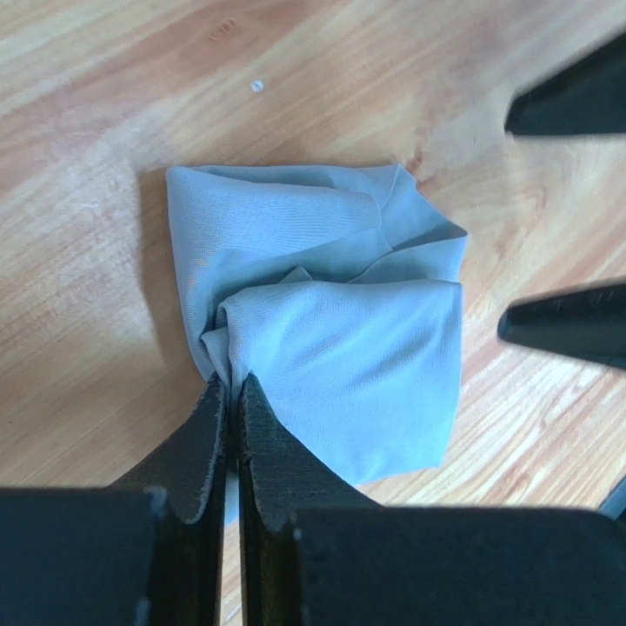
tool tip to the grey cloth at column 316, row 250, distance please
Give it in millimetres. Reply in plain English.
The separation between the fingertips and the grey cloth measures 44 millimetres.
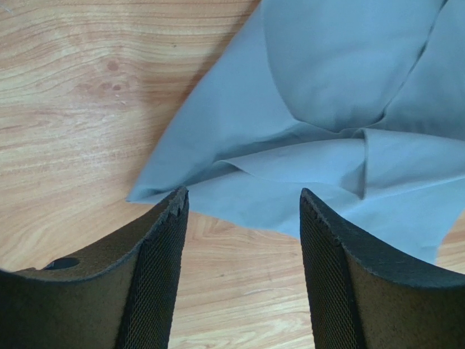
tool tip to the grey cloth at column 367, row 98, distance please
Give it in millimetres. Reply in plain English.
The separation between the fingertips and the grey cloth measures 125 millimetres.
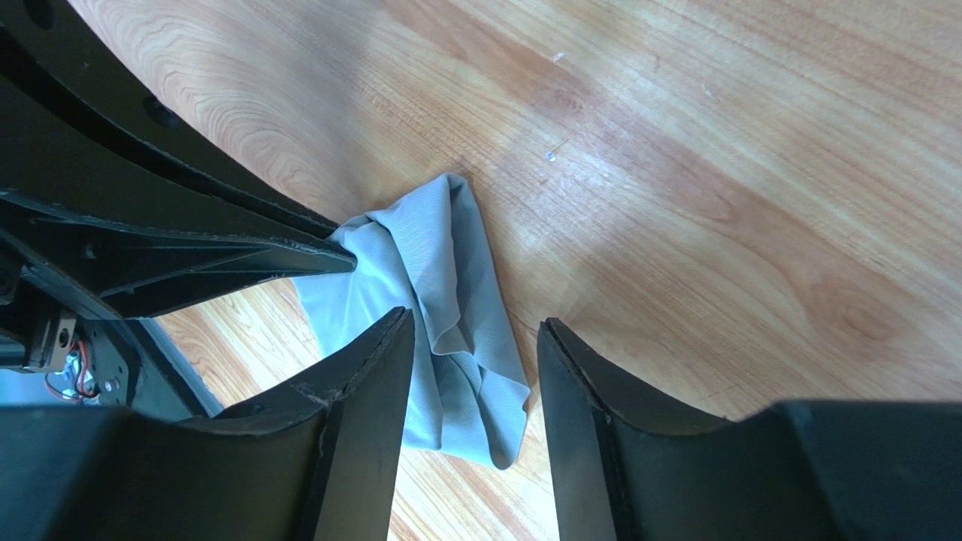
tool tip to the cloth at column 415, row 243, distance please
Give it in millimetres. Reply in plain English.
The separation between the fingertips and the cloth measures 31 millimetres.
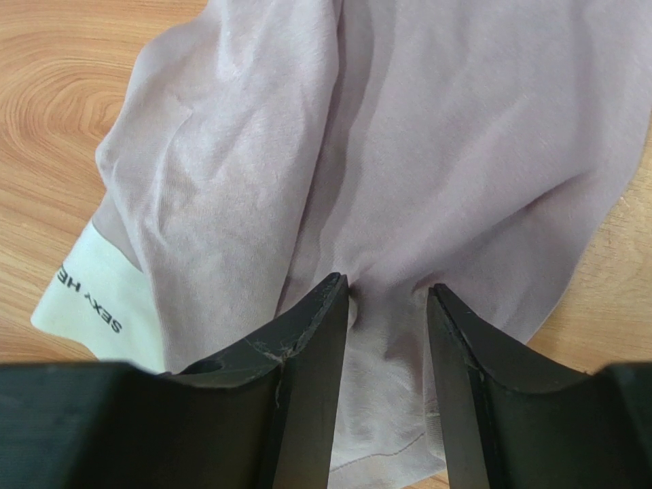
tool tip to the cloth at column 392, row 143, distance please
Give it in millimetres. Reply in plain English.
The separation between the fingertips and the cloth measures 50 millimetres.
